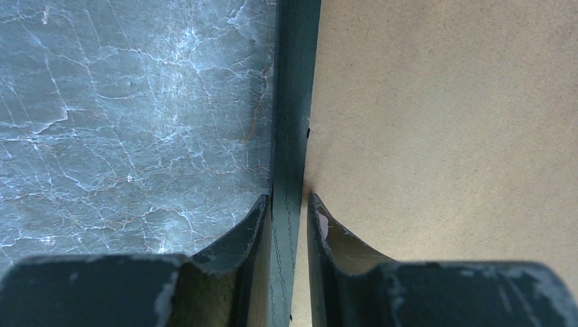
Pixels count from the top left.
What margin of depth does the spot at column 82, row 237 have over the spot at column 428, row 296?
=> Around 12.6 cm.
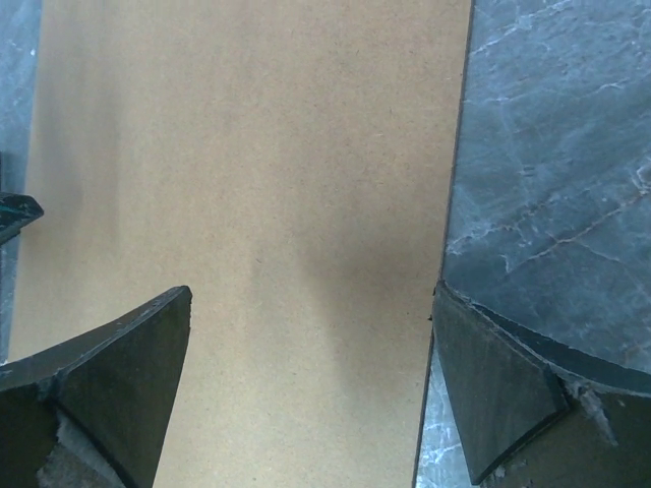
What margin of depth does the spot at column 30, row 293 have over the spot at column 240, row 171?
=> Around 9.7 cm.
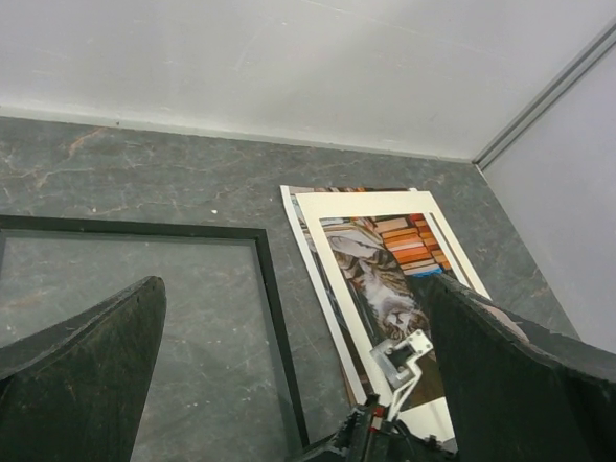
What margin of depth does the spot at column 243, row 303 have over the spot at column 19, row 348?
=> Around 49.0 cm.
